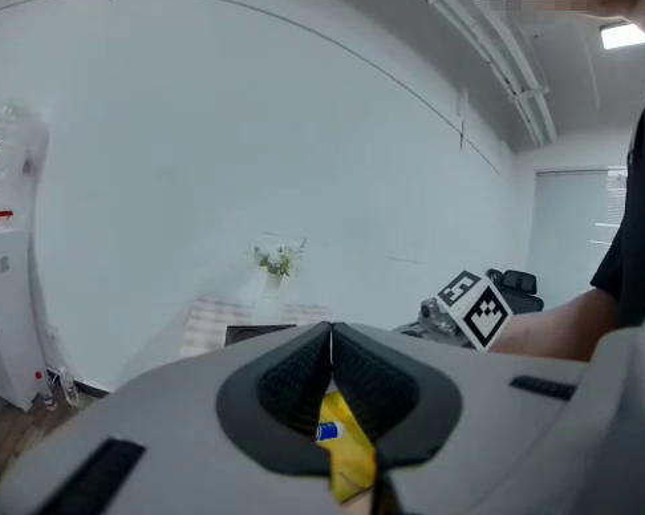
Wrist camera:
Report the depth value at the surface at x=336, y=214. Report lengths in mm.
926
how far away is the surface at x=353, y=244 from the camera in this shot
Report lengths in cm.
100.0
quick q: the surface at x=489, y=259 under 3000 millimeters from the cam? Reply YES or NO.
YES
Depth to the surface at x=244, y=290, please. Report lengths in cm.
83.1
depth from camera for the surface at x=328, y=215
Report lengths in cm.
91.1
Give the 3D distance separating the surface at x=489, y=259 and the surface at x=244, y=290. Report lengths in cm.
218.8
